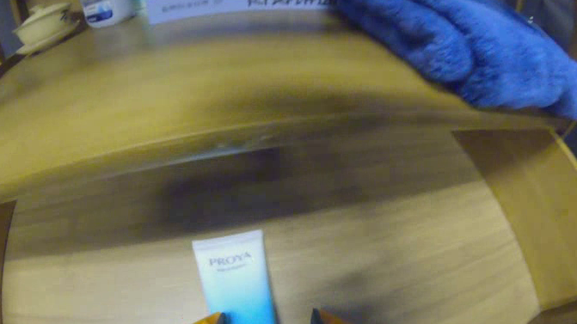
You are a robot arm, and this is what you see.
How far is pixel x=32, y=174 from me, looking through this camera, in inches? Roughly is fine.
I'd estimate 4 inches.
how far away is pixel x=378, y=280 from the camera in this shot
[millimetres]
Its depth is about 193 millimetres.
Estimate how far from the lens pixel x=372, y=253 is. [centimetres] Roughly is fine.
Pixel x=372, y=253 sits about 21 centimetres away.
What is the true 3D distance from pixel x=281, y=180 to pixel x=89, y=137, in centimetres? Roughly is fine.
The distance is about 17 centimetres.
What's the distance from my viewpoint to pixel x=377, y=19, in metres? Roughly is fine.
About 0.16 metres from the camera.
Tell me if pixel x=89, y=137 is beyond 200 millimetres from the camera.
no
